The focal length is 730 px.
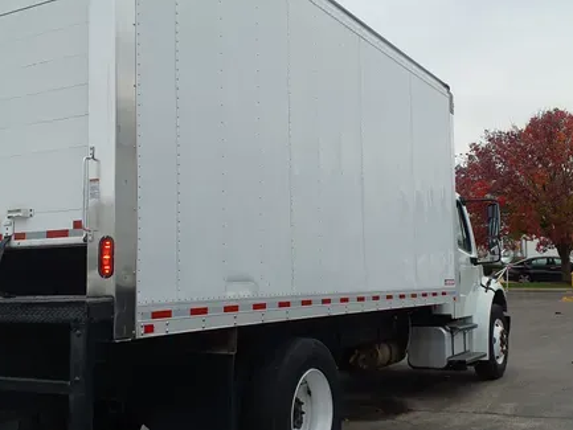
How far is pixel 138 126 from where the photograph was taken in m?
3.87

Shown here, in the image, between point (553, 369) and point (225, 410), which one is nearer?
point (225, 410)

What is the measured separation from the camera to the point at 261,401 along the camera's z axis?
488 cm

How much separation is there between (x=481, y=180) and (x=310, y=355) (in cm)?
2760

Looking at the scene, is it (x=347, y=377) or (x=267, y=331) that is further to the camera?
(x=347, y=377)

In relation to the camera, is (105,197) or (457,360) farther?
(457,360)

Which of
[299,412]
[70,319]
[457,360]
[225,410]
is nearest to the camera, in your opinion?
[70,319]

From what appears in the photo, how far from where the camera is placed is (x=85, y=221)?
12.4 feet

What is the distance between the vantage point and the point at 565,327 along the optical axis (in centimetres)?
1656

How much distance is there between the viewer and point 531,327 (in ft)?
55.2

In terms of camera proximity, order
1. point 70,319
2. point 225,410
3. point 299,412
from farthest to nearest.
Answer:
point 299,412
point 225,410
point 70,319

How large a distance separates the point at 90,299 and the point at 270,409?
5.75 feet

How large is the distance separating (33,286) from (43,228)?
38.5 inches

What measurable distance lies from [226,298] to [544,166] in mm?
28112

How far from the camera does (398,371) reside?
427 inches

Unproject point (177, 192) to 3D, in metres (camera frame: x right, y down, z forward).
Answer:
(-0.61, -0.13, 4.13)

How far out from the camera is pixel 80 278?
192 inches

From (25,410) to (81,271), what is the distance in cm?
106

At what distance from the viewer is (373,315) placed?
7121mm

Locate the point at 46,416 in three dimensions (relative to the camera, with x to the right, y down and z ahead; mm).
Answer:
(-1394, 1171, 4245)

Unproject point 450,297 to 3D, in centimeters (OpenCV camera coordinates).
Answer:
(190, 95, 847)

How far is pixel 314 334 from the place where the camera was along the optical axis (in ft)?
19.4

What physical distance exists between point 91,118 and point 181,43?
2.53 feet
